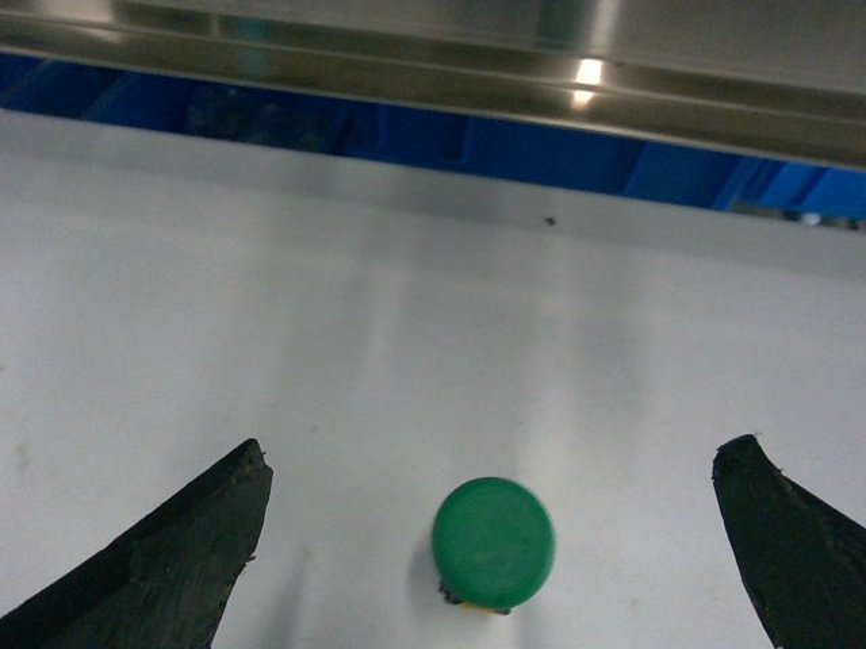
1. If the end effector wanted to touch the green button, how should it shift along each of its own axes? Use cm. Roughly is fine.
right 1 cm / down 6 cm / forward 3 cm
